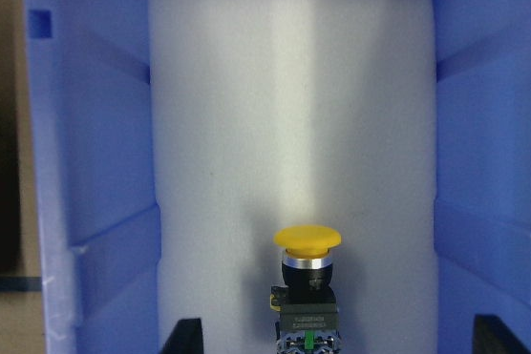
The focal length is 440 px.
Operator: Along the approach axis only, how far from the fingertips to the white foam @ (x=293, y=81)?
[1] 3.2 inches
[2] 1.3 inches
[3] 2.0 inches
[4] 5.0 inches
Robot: [4]
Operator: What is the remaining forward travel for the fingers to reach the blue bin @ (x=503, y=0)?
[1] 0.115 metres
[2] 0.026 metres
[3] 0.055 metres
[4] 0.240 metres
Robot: [3]
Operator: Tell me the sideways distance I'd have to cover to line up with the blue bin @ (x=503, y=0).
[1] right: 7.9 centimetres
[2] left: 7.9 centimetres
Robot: [1]
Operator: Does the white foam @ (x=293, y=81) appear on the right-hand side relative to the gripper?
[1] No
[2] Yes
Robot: [1]
